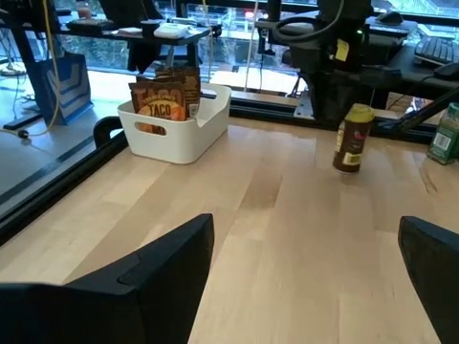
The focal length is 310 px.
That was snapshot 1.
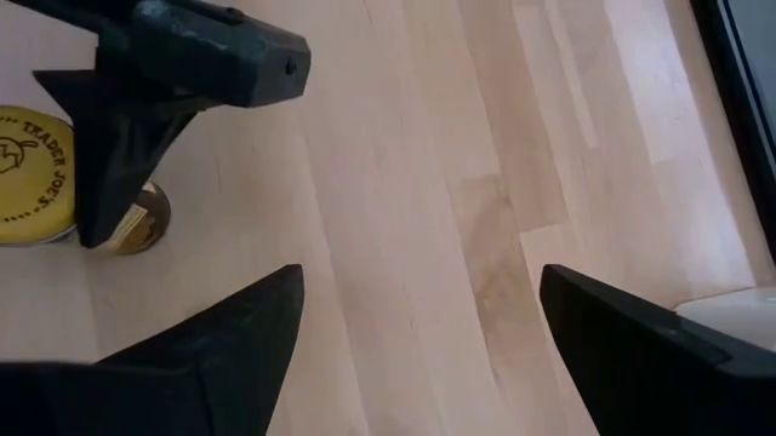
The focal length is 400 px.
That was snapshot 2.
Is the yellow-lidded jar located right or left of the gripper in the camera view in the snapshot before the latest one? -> Right.
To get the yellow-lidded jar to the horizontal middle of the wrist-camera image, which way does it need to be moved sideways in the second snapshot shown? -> Right.
